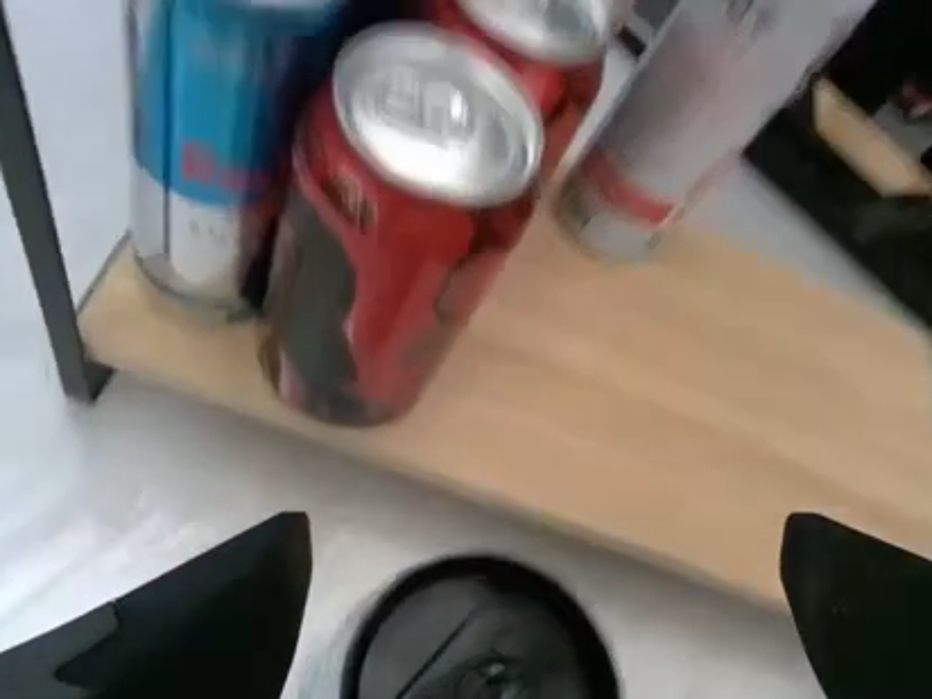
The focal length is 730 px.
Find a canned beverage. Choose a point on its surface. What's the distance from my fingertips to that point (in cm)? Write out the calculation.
Where the fingertips would meet: pixel (542, 541), depth ≈ 11.0 cm
Canned beverage: pixel (419, 134), depth ≈ 17.2 cm
Forward = object depth − fingertip depth = 17.2 − 11.0 = 6.2 cm
Right of the fingertips ≈ -2.3 cm
Down from the fingertips ≈ -8.5 cm
Distance = √(forward² + right² + down²) = √(6.2² + (-2.3)² + (-8.5)²) = 10.8 cm
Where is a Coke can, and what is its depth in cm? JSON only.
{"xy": [546, 35], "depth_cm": 20.7}
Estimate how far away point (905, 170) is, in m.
0.582
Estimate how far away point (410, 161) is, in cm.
16.8
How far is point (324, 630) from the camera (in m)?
0.276
